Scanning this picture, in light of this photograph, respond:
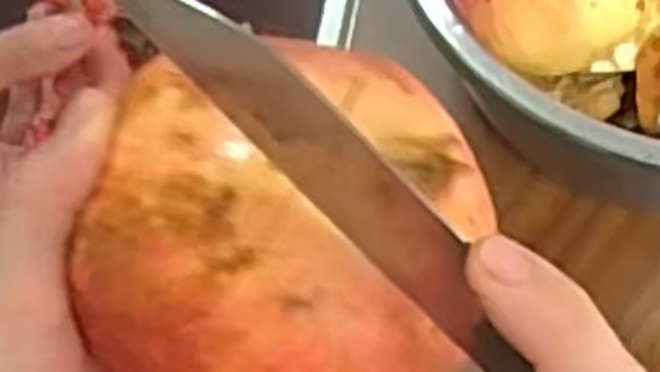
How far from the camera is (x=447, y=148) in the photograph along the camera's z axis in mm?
246

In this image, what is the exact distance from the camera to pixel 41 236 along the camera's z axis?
0.257m

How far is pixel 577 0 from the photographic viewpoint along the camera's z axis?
0.413 metres

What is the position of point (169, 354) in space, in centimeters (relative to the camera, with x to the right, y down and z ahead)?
(-3.3, 3.6, 24.3)

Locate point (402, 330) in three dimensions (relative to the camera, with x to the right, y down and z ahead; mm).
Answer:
(16, 31, 244)

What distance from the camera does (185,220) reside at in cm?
23.6

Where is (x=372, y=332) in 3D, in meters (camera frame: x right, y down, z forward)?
(0.009, 0.031, 0.241)

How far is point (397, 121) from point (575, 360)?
0.246ft

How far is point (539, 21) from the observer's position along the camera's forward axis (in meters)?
0.423

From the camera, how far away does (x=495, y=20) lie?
42.9 cm

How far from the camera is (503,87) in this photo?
1.400ft

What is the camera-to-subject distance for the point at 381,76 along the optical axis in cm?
26.5

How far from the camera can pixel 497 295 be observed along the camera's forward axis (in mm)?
202
